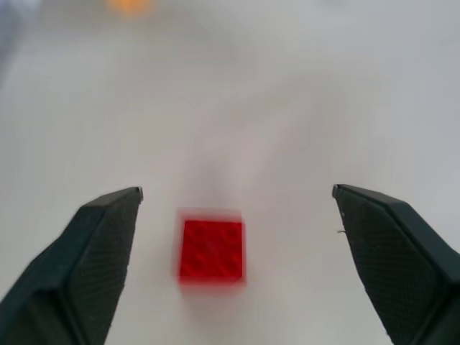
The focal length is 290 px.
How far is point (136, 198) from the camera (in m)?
0.096
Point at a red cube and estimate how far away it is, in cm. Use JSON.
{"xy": [211, 260], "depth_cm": 12.5}
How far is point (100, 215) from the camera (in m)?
0.069
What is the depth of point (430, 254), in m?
0.060
